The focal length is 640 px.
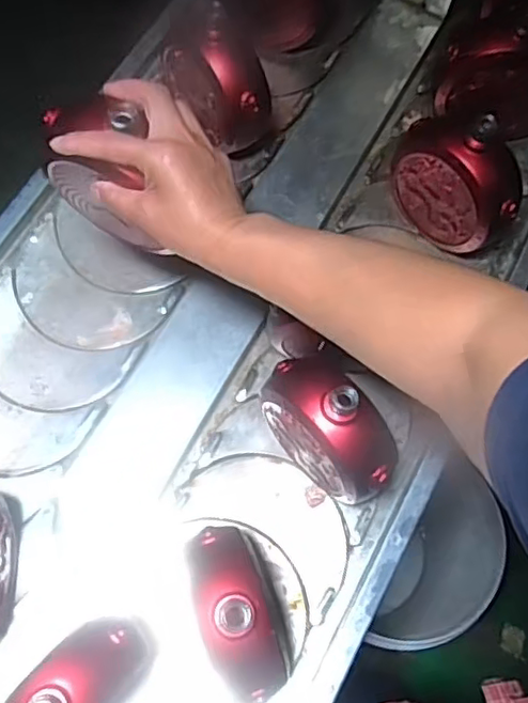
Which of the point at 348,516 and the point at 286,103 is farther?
the point at 286,103

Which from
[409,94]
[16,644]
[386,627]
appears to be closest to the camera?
[16,644]

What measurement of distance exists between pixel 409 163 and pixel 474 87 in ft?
0.387

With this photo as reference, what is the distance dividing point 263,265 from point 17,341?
14.15 inches

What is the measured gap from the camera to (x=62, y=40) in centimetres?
151.2

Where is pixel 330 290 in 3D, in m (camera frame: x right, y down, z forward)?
(0.041, -0.037, 0.404)

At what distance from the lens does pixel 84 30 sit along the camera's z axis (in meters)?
1.515

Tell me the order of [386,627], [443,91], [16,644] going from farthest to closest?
[386,627] → [443,91] → [16,644]

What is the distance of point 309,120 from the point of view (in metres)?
0.764

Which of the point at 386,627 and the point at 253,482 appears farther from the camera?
the point at 386,627

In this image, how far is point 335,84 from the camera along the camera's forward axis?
80.9 centimetres

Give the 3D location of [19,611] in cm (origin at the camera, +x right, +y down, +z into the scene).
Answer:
(-23.4, 25.0, 60.1)

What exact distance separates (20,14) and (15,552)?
4.258ft

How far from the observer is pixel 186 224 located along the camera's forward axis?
0.451 m

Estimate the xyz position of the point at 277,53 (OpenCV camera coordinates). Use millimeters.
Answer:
(15, -352, 790)

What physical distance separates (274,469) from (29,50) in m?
1.286

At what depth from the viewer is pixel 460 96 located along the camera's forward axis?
0.724 m

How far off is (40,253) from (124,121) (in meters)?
0.295

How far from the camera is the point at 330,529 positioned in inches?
24.71

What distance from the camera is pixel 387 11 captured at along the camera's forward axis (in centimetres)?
84.1

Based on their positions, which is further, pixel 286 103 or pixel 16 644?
pixel 286 103

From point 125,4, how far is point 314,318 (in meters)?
1.367

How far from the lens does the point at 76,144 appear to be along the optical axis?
0.460 meters
